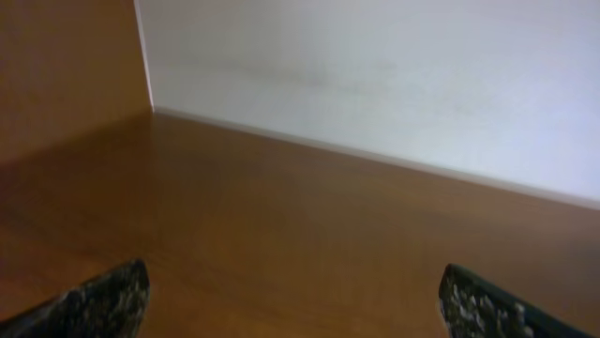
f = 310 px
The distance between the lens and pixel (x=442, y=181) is 56.3 cm.
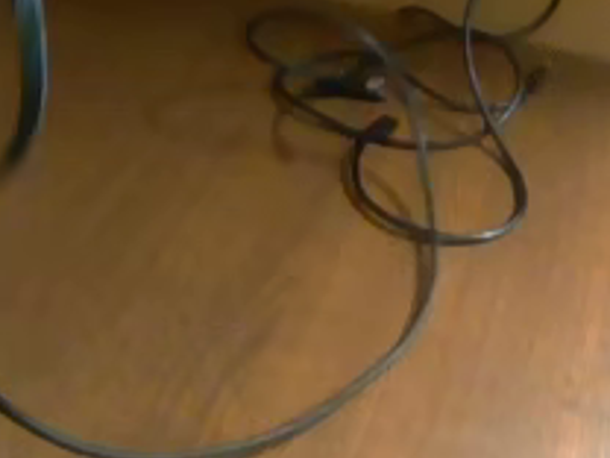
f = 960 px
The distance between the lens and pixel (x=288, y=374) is 54.2 cm.
